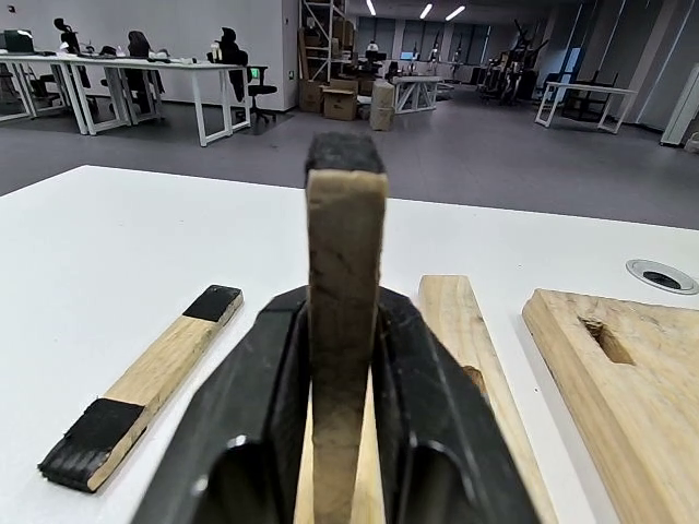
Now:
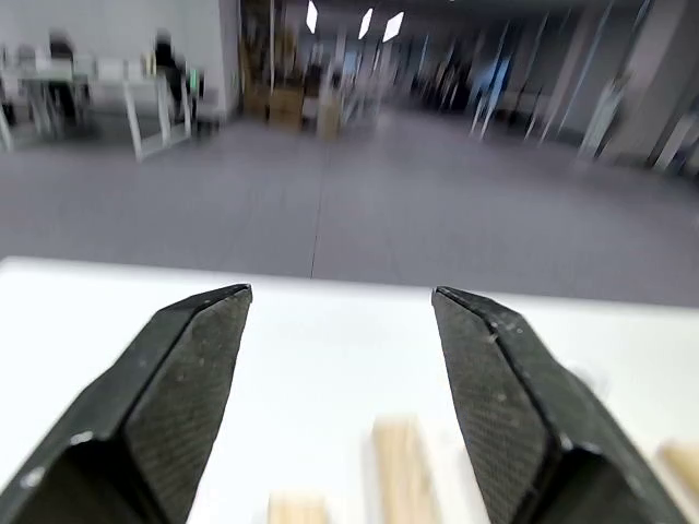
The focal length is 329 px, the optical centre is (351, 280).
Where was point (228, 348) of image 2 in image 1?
on the gripper
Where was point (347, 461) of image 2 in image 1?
hidden
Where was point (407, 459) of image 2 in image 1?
[459, 301]
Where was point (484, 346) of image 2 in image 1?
on the gripper
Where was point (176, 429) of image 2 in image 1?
on the gripper
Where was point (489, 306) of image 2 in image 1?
on the gripper
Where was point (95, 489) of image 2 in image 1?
on the gripper
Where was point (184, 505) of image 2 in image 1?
on the gripper
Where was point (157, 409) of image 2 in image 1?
on the gripper
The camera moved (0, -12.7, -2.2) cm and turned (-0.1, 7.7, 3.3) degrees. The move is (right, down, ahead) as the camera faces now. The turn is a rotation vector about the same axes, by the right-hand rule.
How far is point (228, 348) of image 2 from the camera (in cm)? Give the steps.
In image 1: it moves with the camera, so can't triangulate
Depth ≈ 8.3 cm
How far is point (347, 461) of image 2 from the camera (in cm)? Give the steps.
In image 1: hidden, so can't triangulate
Depth ≈ 27.0 cm
